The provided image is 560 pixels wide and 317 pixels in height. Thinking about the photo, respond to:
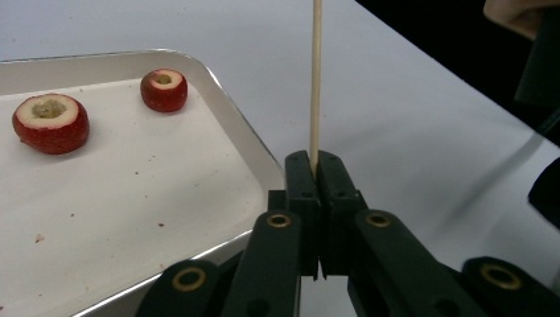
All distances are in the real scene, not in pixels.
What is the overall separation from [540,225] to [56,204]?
0.33 meters

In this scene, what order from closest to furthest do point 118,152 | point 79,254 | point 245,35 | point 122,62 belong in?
1. point 79,254
2. point 118,152
3. point 122,62
4. point 245,35

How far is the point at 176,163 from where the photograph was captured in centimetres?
16.7

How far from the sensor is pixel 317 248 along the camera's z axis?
0.248 ft

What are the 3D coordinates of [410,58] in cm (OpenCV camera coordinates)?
(16.8, -13.0, 37.0)

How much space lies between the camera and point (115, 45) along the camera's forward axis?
0.731 feet

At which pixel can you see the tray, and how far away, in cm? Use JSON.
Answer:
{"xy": [218, 93], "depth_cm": 19.7}

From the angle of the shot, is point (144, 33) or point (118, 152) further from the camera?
point (144, 33)

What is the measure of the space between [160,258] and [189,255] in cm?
1.3

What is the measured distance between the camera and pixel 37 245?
12.2 cm

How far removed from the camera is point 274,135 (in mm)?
209

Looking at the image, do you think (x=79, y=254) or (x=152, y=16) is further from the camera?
(x=152, y=16)

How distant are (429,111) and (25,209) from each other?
0.33 m

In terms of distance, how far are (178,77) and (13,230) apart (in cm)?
11.7

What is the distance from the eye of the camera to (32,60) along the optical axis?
0.17 m

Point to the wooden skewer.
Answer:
(316, 78)

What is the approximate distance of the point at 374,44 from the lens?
0.37 metres

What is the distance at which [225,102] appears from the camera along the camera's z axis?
19.2cm

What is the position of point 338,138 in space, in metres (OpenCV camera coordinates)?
(0.046, -0.016, 0.227)
